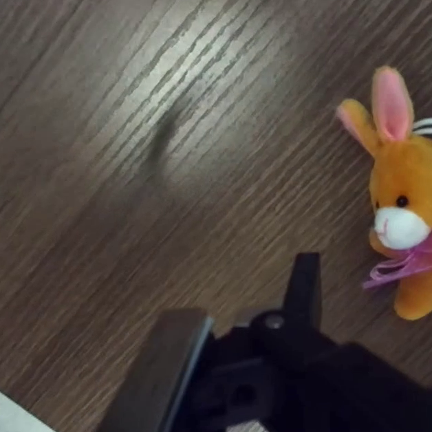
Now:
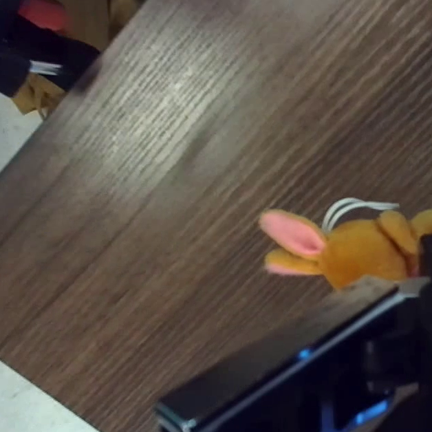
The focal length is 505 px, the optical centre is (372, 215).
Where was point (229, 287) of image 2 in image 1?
[138, 195]
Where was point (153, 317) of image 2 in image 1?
[47, 236]
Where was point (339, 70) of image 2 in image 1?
out of view
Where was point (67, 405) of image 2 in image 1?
out of view
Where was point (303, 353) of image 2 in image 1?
on the gripper
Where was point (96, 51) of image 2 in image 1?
out of view
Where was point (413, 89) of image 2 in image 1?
out of view
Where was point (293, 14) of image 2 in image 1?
out of view
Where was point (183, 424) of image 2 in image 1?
on the gripper
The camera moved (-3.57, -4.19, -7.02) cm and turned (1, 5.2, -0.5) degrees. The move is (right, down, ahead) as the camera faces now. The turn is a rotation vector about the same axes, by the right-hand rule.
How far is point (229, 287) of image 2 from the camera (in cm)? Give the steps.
Same point in image 1: (138, 195)
Lens distortion: small
Corrected for the turn = (138, 195) rotated by (-1, -5.2, 0.5) degrees = (80, 201)
Shift in x = 80 - 229 = -149 px
Pixels from centre = 80 - 372 = -292 px
Depth = (focal length × move right - pixels from centre × move ahead) / shift = (505 × (-3.57) - (-292) × (-7.02)) / (-149) = (-1802.85 - 2049.84) / (-149) = -3852.69 / (-149) = 25.9 cm
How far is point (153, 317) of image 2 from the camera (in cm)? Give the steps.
Same point in image 1: (47, 236)
Lens distortion: small
Corrected for the turn = (47, 236) rotated by (-1, -5.2, 0.5) degrees = (-23, 243)
Shift in x = -23 - 153 = -176 px
Pixels from centre = -23 - 372 = -395 px
Depth = (focal length × move right - pixels from centre × move ahead) / shift = (505 × (-3.57) - (-395) × (-7.02)) / (-176) = (-1802.85 - 2772.9) / (-176) = -4575.75 / (-176) = 26.0 cm
